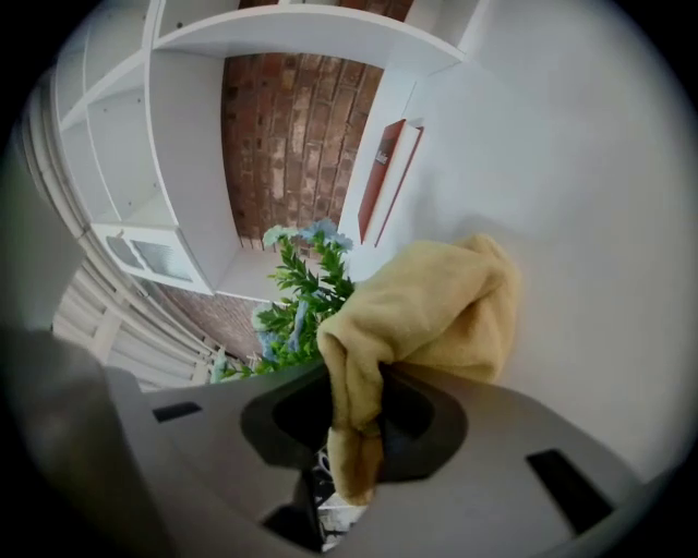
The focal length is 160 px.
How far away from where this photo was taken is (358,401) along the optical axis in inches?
3.30

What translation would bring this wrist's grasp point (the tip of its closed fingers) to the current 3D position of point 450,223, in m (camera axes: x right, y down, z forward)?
(0.103, -0.107, 0.040)

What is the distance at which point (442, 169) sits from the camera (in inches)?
6.51

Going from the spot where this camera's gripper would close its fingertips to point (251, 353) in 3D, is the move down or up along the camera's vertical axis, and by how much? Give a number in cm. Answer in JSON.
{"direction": "down", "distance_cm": 133.6}

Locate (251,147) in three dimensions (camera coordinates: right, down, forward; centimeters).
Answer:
(-34.7, -43.9, 41.7)

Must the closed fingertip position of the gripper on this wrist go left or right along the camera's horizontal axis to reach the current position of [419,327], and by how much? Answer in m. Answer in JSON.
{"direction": "right", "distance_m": 0.046}

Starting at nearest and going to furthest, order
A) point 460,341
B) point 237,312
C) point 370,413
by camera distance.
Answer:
point 370,413 < point 460,341 < point 237,312

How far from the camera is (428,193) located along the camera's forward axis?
0.637 feet

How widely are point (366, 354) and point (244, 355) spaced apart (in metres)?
3.919

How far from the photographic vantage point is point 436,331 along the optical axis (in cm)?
9.6

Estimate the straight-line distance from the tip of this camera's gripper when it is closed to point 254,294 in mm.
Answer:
576

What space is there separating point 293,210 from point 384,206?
457 millimetres

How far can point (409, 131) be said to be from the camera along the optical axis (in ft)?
0.694

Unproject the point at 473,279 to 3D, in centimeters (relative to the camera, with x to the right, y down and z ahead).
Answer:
(8.3, 0.1, 10.0)

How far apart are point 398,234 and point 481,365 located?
224 millimetres

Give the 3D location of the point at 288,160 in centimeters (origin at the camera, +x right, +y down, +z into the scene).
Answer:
(-22.3, -39.7, 47.0)

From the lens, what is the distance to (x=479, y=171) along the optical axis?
0.110 meters

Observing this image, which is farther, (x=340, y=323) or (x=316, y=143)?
(x=316, y=143)

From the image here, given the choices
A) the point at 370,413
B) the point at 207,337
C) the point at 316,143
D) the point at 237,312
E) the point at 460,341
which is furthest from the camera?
the point at 207,337

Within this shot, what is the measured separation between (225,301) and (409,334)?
5.151 feet

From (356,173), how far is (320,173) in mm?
153

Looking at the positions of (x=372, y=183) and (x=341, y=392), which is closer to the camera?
(x=341, y=392)

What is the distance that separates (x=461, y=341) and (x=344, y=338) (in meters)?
0.087

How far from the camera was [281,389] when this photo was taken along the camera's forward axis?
5.8cm

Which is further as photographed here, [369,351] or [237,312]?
[237,312]

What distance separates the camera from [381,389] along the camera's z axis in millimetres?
85

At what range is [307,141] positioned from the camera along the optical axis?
426mm
